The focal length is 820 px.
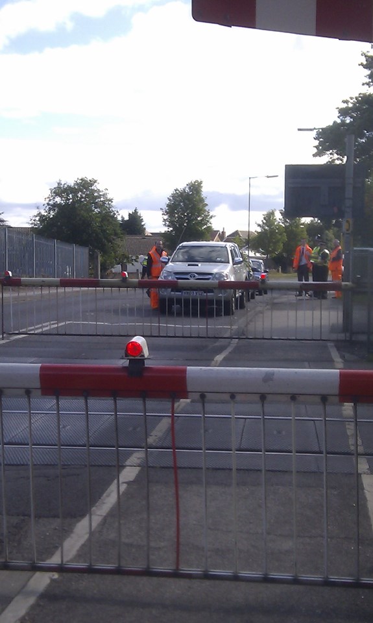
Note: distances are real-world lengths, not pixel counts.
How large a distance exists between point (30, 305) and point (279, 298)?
3833 mm

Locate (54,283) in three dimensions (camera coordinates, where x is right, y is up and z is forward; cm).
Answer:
(-198, 42, 1219)

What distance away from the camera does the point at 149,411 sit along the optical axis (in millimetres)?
7676

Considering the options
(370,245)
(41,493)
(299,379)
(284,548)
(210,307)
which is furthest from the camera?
(370,245)

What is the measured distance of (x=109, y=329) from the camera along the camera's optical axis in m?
12.7

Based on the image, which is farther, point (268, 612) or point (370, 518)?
point (370, 518)

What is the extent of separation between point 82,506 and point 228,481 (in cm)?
105

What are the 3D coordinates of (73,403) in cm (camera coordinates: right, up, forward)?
(-104, -84, 749)

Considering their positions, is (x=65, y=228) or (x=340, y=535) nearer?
(x=340, y=535)

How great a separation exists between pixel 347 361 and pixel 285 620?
7729 millimetres

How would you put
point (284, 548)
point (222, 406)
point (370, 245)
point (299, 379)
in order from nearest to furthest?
point (299, 379), point (284, 548), point (222, 406), point (370, 245)

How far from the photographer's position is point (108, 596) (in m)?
3.82

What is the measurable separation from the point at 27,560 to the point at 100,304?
856 centimetres

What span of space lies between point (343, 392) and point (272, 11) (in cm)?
200

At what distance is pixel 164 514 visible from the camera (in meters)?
4.83

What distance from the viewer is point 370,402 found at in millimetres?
3715

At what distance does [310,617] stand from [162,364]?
6.85 metres

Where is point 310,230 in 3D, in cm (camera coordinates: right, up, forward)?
(974, 635, 6406)

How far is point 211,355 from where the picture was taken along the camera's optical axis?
11.5 m

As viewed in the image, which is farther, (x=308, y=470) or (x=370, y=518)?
(x=308, y=470)

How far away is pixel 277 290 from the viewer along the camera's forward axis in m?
12.4

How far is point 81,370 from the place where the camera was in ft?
12.6

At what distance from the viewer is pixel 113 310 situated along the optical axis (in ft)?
41.5
